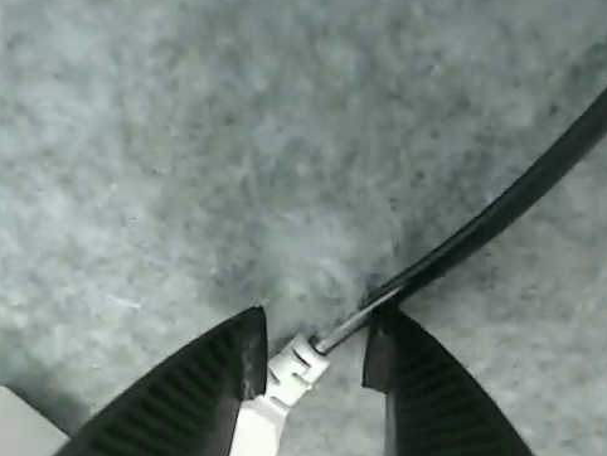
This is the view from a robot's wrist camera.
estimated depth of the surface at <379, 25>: 10 centimeters
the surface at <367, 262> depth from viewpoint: 12 centimeters
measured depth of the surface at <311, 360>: 12 centimeters
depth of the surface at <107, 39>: 11 centimeters
